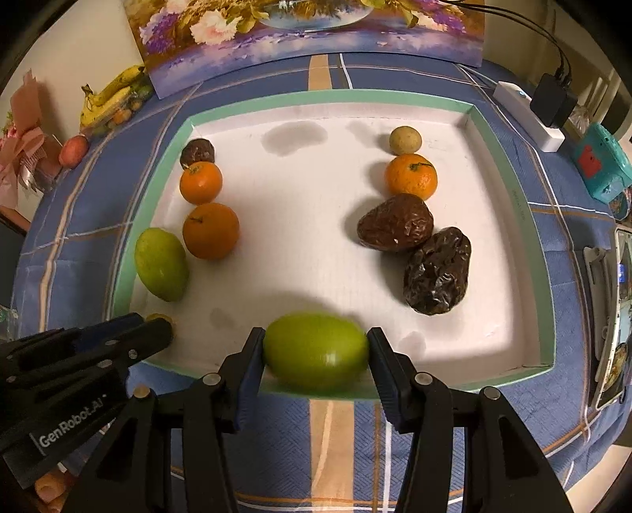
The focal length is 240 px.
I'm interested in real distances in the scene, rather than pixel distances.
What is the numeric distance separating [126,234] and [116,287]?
85 millimetres

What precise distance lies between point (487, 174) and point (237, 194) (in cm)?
20.9

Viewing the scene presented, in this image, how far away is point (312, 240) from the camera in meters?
0.156

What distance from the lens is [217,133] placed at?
21.1cm

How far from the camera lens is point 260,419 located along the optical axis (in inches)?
4.86

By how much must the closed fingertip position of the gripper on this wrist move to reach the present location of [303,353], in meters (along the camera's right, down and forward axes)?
(-0.006, -0.002, -0.033)

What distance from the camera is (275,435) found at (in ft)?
0.390

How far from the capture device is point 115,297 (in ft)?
0.434

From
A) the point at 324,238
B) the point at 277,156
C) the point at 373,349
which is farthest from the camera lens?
the point at 277,156

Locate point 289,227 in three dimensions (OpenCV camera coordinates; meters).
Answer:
(-0.017, -0.029, 0.161)

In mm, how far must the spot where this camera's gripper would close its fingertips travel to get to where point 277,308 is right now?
31

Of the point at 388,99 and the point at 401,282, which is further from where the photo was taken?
the point at 388,99

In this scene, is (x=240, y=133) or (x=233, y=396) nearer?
(x=233, y=396)

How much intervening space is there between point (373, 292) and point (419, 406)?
8.0 centimetres

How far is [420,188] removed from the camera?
5.27 inches

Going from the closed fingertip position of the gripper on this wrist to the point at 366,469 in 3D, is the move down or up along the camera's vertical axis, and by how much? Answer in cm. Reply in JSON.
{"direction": "down", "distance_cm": 7.9}

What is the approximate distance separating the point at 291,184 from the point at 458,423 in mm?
176

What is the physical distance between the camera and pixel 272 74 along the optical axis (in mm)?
248

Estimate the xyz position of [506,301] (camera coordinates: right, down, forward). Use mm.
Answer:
(128, 21, 125)

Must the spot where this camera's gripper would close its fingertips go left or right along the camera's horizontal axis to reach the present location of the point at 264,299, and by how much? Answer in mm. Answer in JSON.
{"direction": "left", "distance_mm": 32}

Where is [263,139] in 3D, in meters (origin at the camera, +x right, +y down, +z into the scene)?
(-0.048, -0.120, 0.196)

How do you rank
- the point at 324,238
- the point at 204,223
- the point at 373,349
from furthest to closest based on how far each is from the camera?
the point at 324,238
the point at 204,223
the point at 373,349

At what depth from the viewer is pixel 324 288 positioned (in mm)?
145

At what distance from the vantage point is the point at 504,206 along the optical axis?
14.1 cm

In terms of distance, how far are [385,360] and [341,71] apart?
0.315 m

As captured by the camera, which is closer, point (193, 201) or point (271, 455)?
point (271, 455)

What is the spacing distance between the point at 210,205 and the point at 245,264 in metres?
0.045
